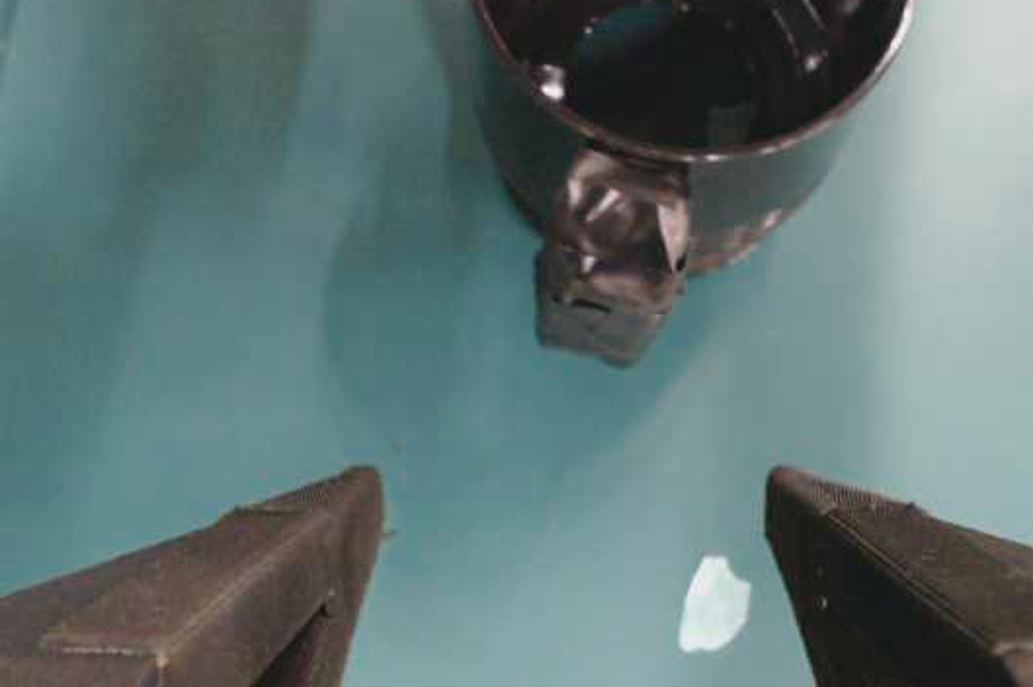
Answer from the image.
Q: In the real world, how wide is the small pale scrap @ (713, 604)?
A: 0.012 m.
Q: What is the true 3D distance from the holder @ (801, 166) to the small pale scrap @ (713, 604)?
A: 0.084 m.
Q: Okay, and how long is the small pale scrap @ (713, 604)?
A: 0.019 m.
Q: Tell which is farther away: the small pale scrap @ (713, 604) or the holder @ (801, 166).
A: The small pale scrap.
